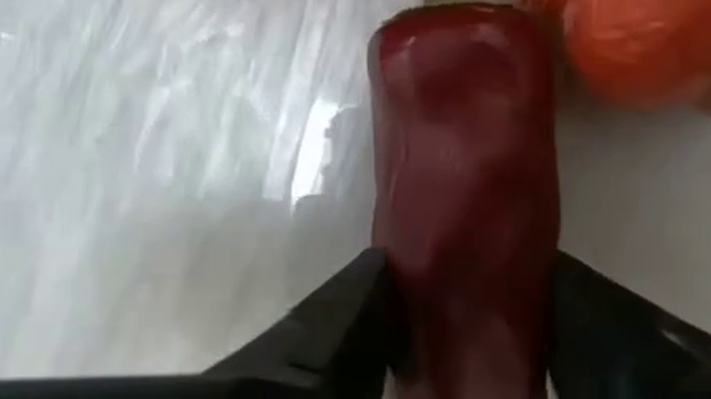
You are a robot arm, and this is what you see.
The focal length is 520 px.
What's the straight distance from the dark red long pepper at (468, 195) over to pixel (353, 249)?
They're about 0.046 metres apart.
pixel (353, 249) vs the dark red long pepper at (468, 195), which is further away
Pixel (353, 249).
distance pixel (66, 211) and pixel (518, 198)
About 0.105 metres apart.
Can you see whether pixel (441, 217) or pixel (66, 211) is farther from the camera?
Pixel (66, 211).
